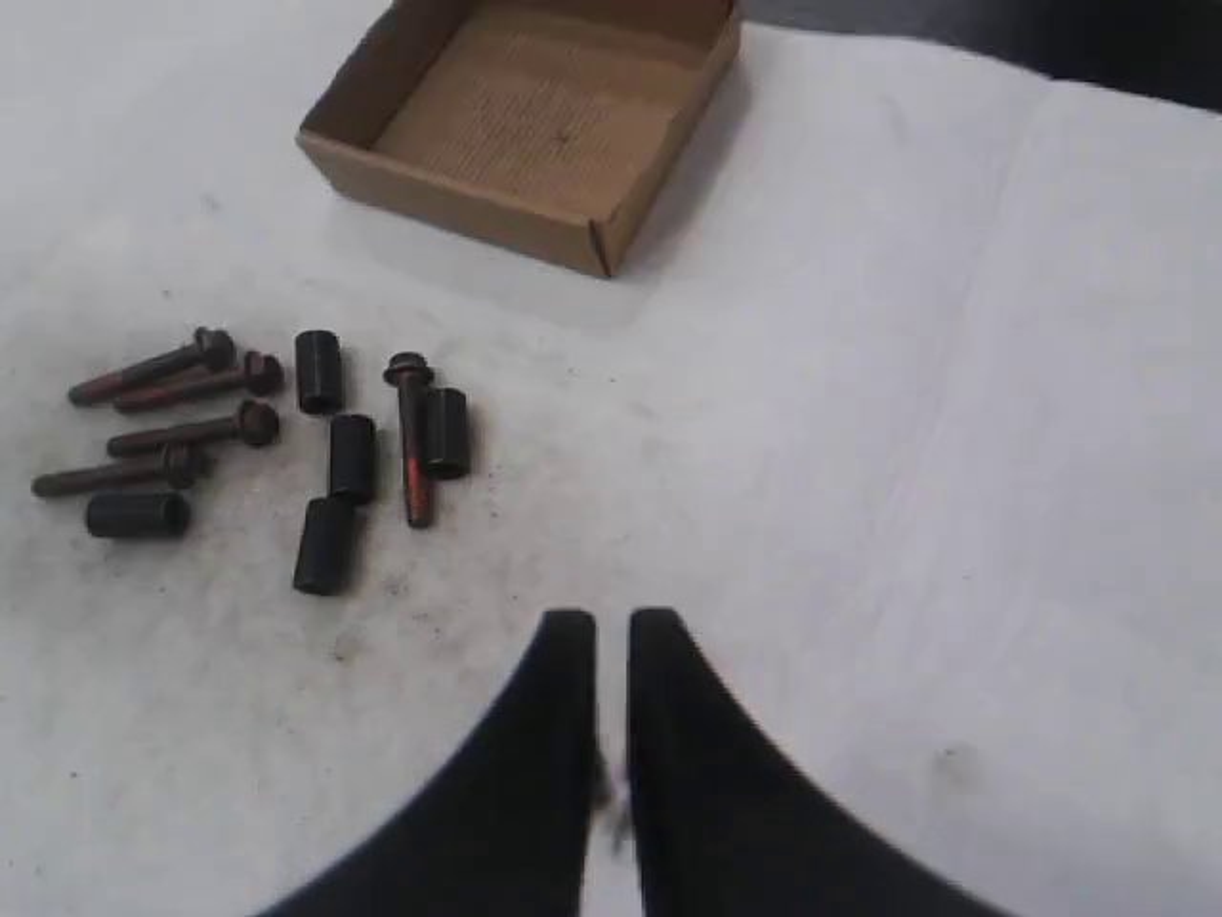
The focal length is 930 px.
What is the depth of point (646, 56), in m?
0.463
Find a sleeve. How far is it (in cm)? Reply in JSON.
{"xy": [449, 430], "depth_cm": 36.5}
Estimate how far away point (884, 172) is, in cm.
40.6
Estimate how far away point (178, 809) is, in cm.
32.9
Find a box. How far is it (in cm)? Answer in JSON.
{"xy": [457, 199], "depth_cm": 40.1}
